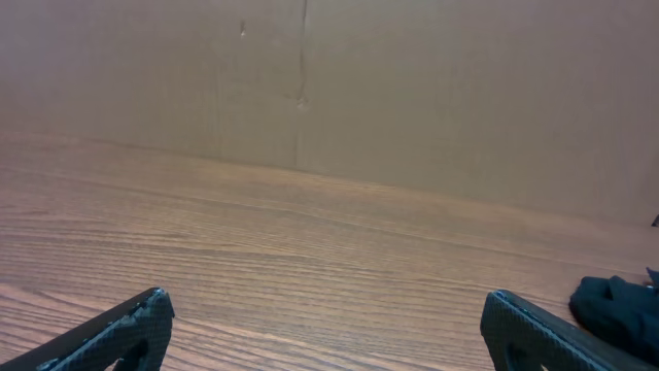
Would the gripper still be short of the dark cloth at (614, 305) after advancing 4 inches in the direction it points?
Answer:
Yes.
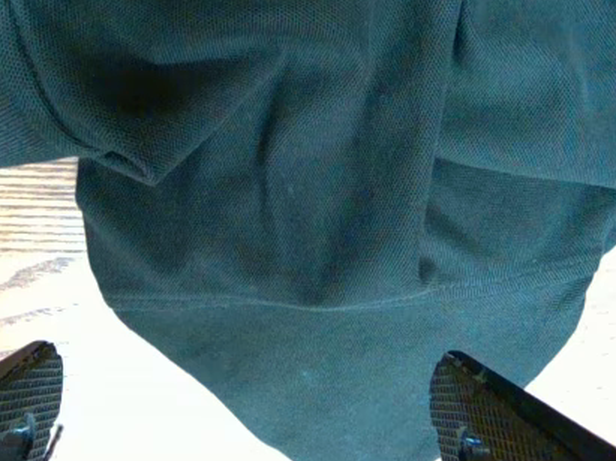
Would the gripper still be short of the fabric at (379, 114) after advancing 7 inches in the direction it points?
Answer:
No.
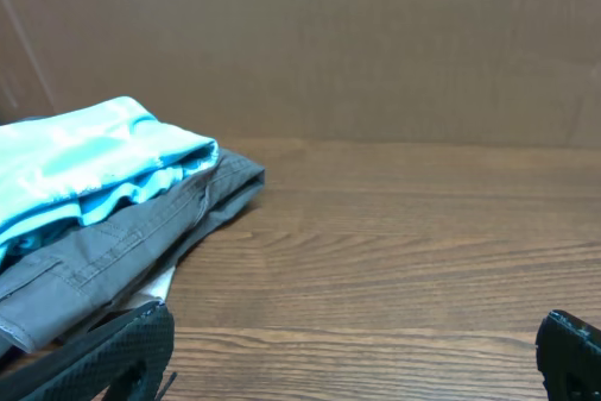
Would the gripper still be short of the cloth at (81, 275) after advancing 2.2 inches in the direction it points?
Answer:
Yes.
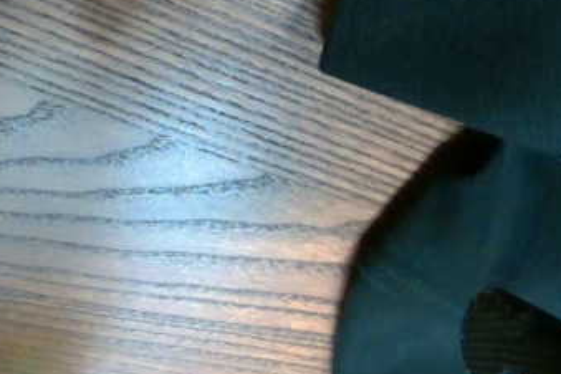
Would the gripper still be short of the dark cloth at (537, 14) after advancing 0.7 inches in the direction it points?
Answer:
Yes.
